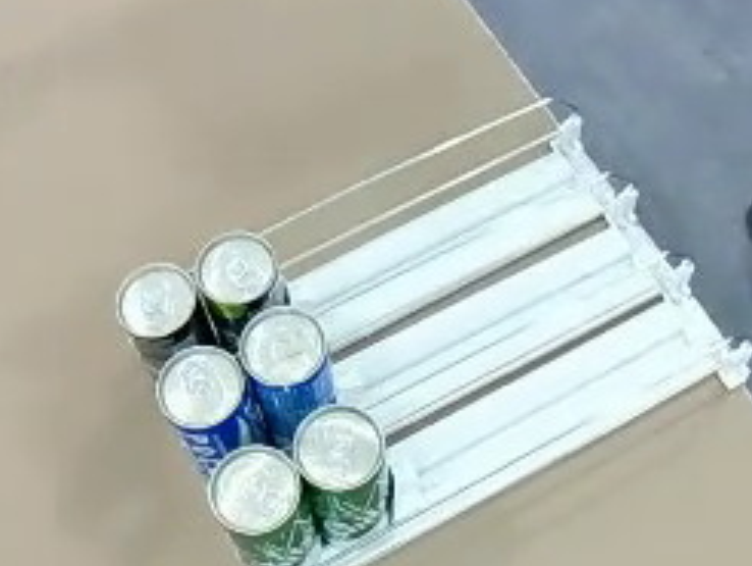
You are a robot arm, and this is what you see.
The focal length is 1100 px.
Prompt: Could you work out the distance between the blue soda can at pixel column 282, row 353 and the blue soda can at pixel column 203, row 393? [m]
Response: 0.052 meters

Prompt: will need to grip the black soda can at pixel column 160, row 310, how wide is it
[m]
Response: 0.052 meters

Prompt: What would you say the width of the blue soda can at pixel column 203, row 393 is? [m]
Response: 0.050 meters

